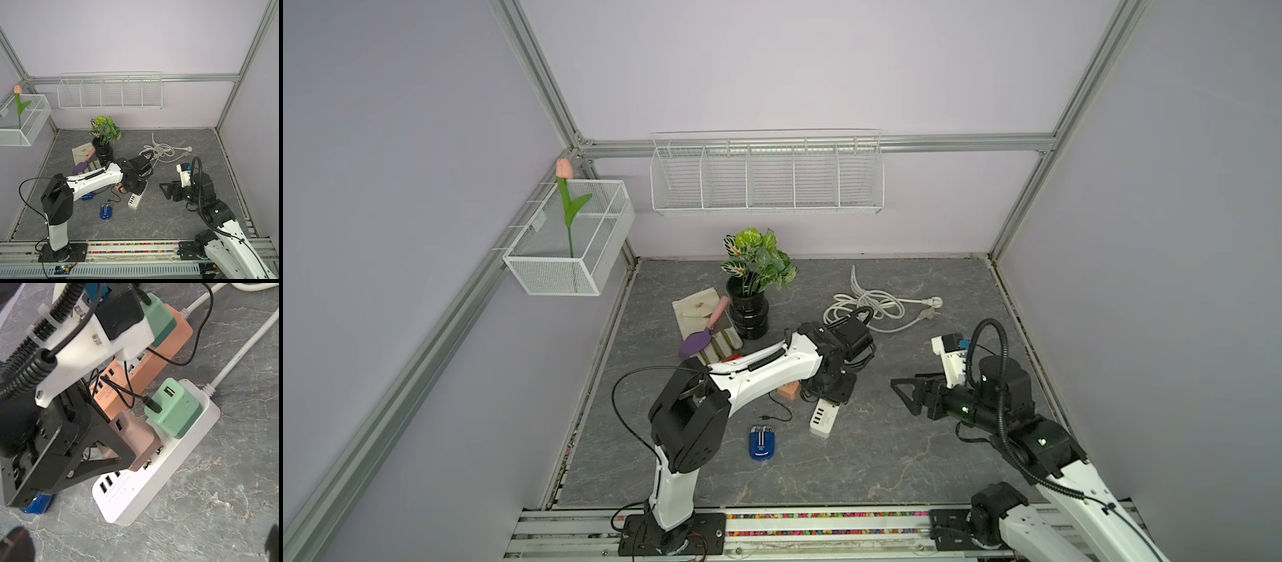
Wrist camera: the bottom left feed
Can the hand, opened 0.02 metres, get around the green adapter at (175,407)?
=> no
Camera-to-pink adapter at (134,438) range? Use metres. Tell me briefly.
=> Maybe 0.248 metres.
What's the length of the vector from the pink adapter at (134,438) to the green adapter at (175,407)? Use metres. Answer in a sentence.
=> My estimate is 0.045 metres.
